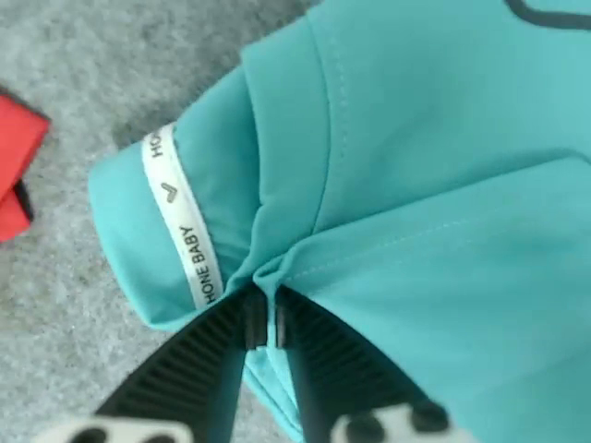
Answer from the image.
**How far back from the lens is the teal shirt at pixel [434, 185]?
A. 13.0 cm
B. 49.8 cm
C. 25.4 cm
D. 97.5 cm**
A

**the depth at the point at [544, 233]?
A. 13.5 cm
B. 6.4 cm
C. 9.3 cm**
A

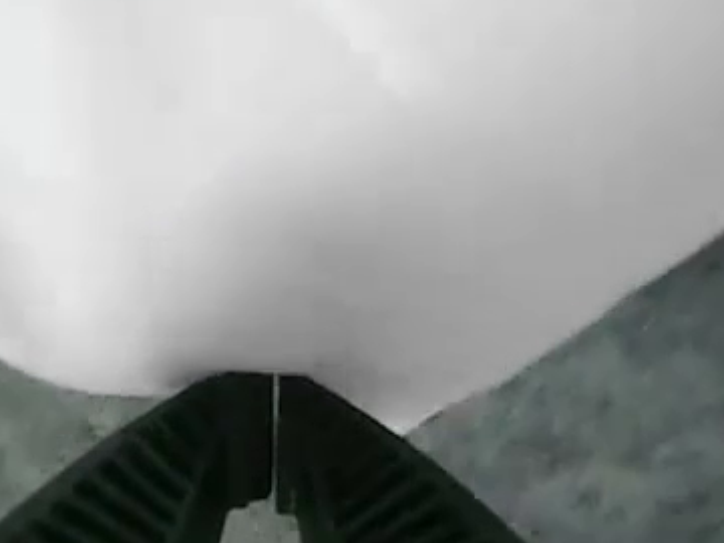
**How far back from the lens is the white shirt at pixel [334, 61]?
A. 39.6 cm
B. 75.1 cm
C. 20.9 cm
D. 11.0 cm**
D

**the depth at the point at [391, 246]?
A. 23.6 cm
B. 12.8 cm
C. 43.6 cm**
B

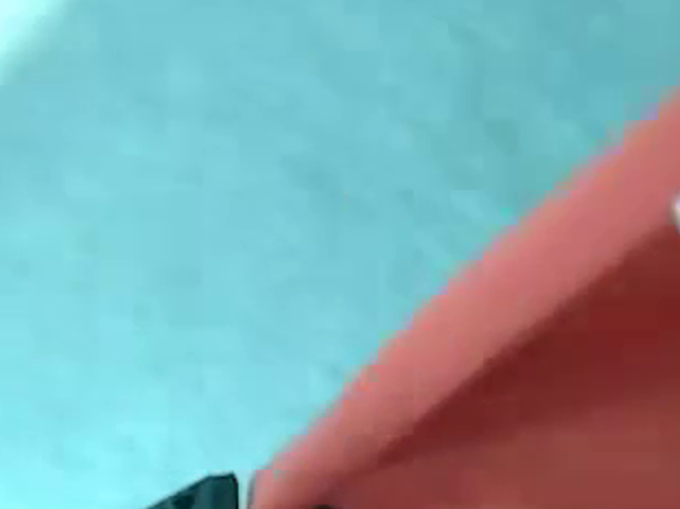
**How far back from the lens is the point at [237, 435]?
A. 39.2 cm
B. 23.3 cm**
A

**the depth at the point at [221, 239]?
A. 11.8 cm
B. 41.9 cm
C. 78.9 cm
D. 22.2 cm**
B

